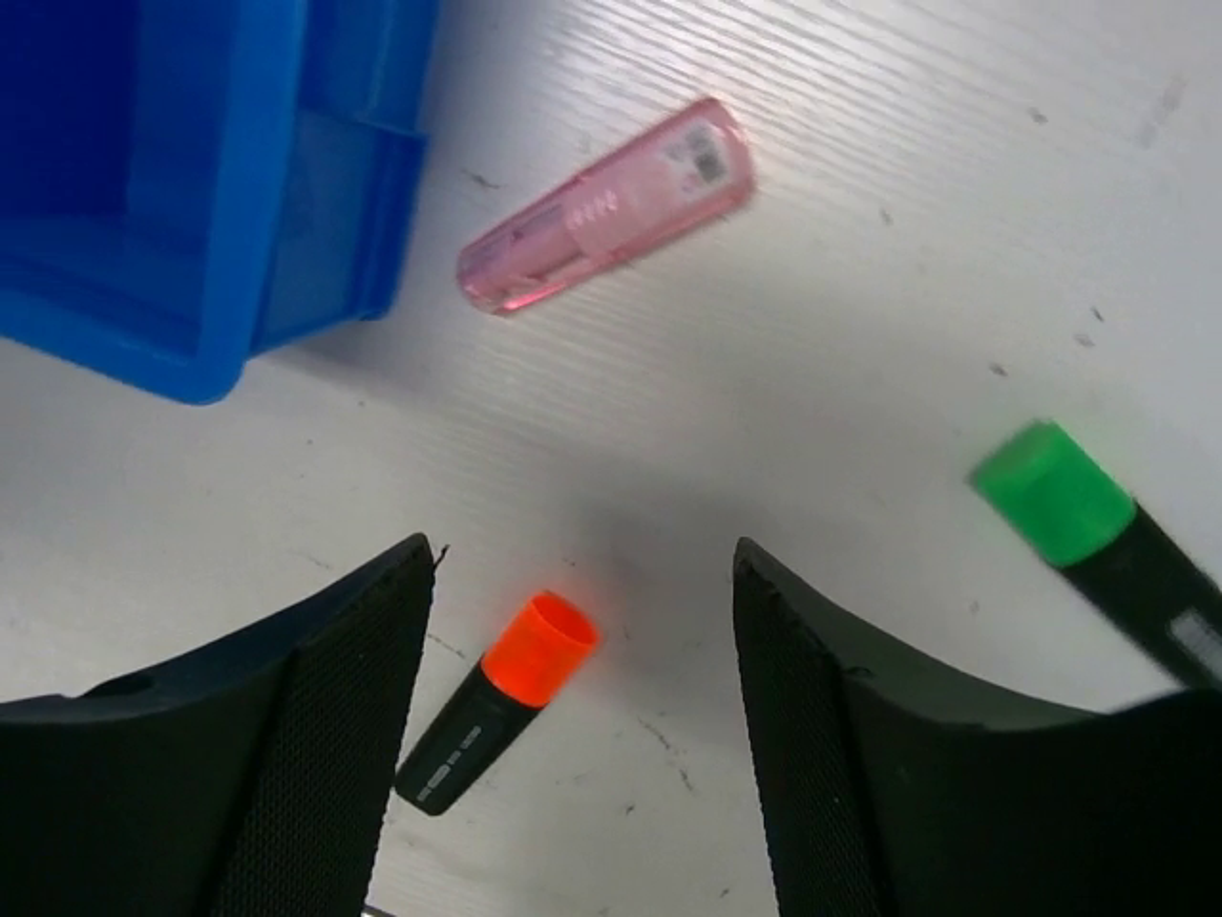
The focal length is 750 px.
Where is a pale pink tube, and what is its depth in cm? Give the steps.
Location: (684, 172)
Edge pixels: (459, 283), (744, 141)
Apparent size = √((744 − 459)² + (283 − 141)²) = 318 px
True size ≈ 8.4 cm
Distance = focal length × true size ÷ apparent size = 750 × 8.4 ÷ 318 = 19.8 cm
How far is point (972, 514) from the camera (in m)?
0.217
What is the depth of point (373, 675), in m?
0.112
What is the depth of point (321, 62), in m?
0.130
